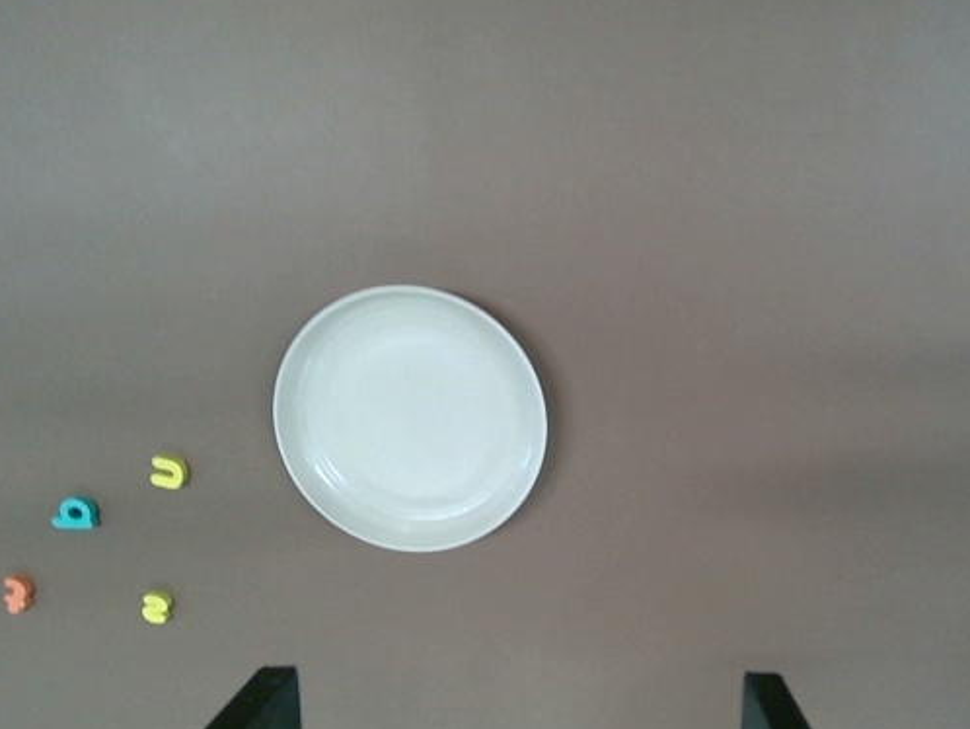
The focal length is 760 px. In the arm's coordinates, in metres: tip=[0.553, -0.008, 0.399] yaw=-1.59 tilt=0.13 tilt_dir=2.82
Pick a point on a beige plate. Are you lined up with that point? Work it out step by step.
Beige plate: at (410, 418)
Where the gripper would land: (578, 364)
Error right in the picture ≈ -0.126 m
Error up in the picture ≈ -0.038 m
Picture right, in the arm's axes = (cos(yaw), sin(yaw)) = (cos(-1.59), sin(-1.59)) = (-0.019, -1.000)
Picture up, in the arm's axes = (-sin(yaw), cos(yaw)) = (1.000, -0.019)
Move = error right · picture right + error up · picture up = -0.126 · (-0.019, -1.000) + (-0.038) · (1.000, -0.019) = (-0.036, 0.127) m
New position = tip + move = (0.553, -0.008) + (-0.036, 0.127) = (0.517, 0.119) m
Length of the move = √((-0.036)² + 0.127²) = 0.132 m
Lined up (within 0.02 m)? 0.132 ≥ 0.02, so no
